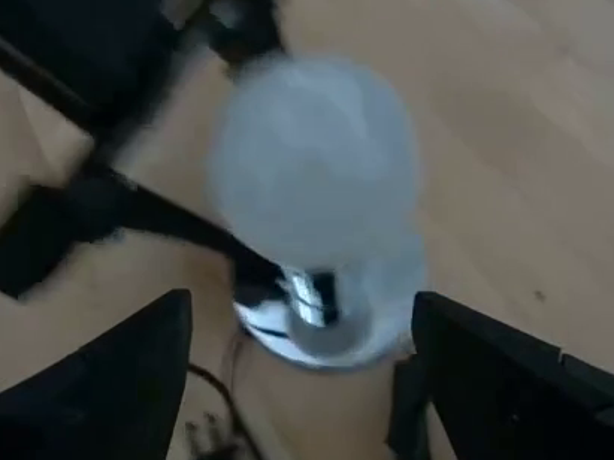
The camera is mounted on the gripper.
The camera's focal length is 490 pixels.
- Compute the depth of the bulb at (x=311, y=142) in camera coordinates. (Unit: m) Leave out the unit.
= 0.115
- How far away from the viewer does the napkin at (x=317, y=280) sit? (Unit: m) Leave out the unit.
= Not in frame.
